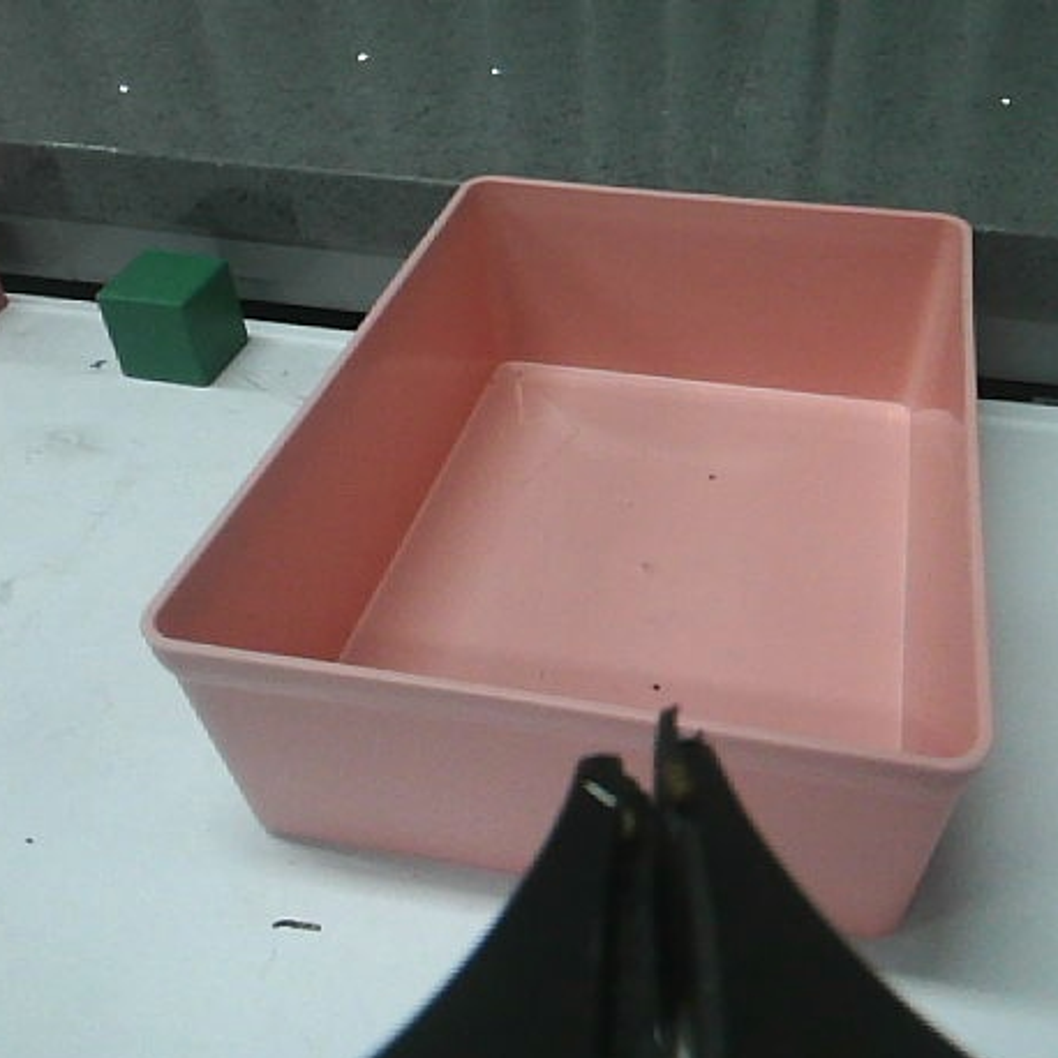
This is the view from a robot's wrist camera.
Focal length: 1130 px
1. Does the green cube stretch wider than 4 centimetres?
yep
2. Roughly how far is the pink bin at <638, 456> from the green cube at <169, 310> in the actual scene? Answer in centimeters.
24.5 centimetres
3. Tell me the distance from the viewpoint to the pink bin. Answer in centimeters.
54.4 centimetres
